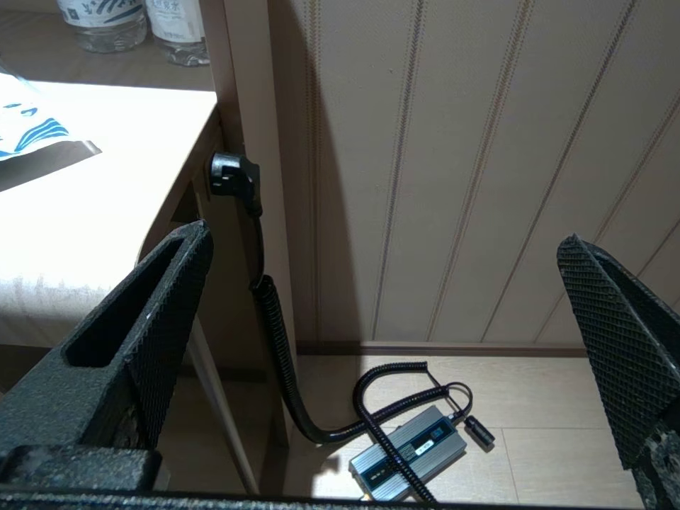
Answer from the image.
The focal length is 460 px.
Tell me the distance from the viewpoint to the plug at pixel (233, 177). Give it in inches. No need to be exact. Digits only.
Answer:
15
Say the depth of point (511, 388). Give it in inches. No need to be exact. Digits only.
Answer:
43
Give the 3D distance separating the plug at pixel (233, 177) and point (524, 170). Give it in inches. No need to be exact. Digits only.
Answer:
20
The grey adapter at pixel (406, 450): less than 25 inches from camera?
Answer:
no
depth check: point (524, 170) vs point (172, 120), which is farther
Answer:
point (524, 170)
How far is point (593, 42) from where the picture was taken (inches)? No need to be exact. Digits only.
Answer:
23
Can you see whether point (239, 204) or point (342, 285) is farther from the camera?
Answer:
point (342, 285)
